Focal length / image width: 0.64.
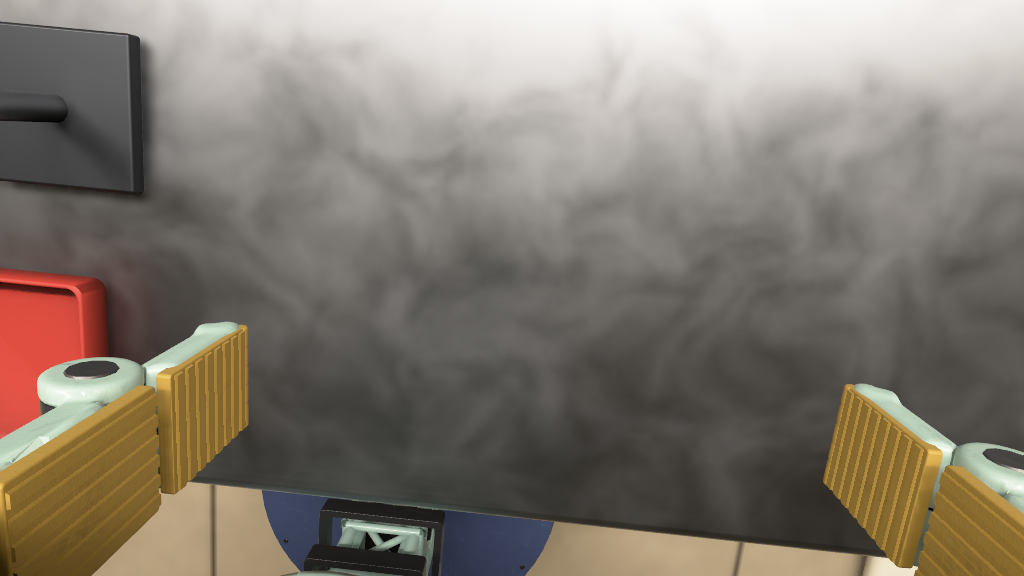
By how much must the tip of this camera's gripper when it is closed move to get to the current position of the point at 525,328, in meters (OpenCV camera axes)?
(0.000, -0.010, 0.210)

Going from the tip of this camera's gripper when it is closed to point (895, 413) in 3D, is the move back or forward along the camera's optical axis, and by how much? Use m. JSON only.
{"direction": "back", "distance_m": 0.027}

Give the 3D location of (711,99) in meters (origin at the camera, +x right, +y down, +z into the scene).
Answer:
(0.113, -0.107, 0.378)

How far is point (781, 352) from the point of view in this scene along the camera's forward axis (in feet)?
1.342

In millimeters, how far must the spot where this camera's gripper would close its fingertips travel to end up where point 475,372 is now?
221

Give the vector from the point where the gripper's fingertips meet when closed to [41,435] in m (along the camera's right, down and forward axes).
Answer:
(-0.098, -0.007, -0.075)

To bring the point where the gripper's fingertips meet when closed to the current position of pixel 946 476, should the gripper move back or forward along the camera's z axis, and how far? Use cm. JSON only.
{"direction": "back", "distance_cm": 5.4}

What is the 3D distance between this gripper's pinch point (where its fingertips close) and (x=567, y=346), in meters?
0.213

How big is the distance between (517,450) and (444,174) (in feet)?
0.594

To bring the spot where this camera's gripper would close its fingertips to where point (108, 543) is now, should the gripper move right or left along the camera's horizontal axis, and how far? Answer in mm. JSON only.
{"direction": "left", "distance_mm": 93}

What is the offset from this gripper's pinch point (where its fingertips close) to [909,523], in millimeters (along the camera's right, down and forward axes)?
(88, 22, -41)

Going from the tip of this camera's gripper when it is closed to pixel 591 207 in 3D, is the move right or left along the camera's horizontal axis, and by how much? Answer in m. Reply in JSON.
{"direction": "right", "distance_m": 0.039}

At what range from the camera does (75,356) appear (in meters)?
0.427

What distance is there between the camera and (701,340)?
0.409m

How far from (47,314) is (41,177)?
88mm

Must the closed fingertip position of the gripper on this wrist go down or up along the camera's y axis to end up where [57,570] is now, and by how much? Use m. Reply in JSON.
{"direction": "down", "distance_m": 0.018}

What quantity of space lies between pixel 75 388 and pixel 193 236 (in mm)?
287

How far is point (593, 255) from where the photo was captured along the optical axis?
401mm

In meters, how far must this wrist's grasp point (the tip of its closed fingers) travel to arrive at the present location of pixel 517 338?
0.212

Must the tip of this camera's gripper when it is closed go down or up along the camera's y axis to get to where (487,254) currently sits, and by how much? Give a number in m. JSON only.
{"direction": "up", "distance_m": 0.055}
